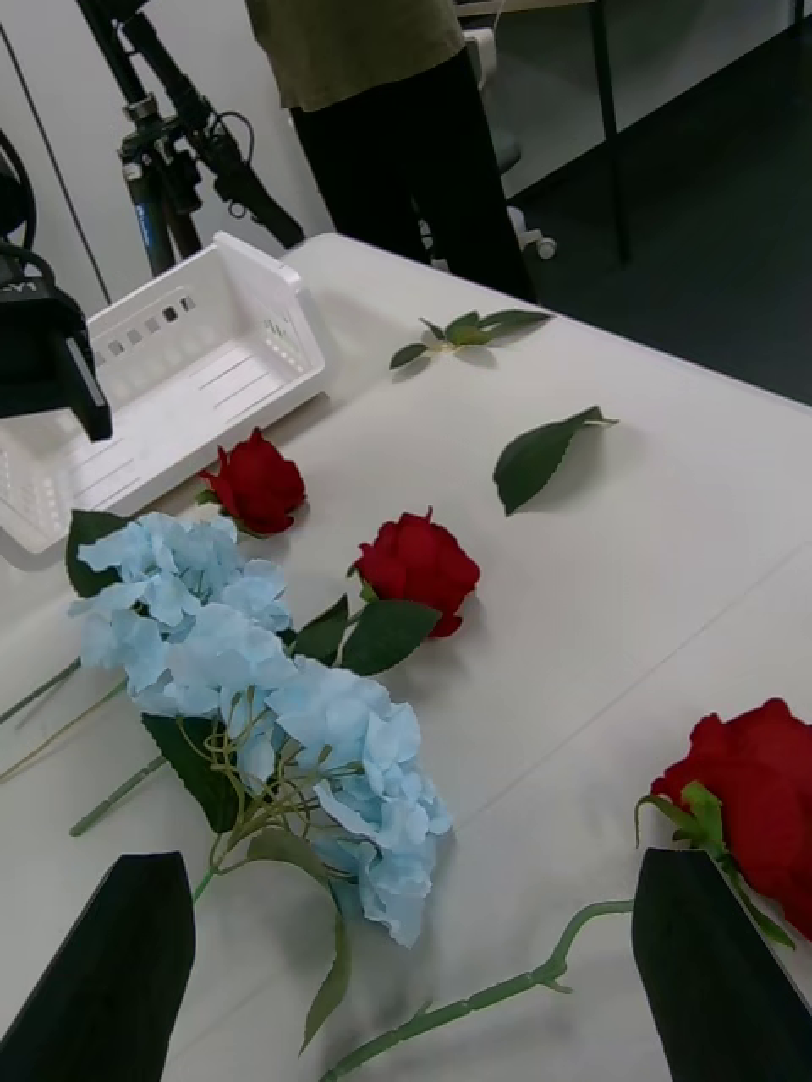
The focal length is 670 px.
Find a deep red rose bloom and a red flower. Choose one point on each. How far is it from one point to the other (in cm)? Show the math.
Deep red rose bloom: at (254, 482), depth ≈ 52.8 cm
Red flower: at (413, 558), depth ≈ 39.8 cm
Gap across the image ≈ 13.6 cm
Depth gap = 52.8 - 39.8 = 13.0 cm
Distance = √(gap across the image² + depth gap²) = √(13.6² + 13.0²) = 18.8 cm
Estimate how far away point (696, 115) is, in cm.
253.0
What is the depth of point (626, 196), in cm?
229.4
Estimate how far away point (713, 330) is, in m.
1.653
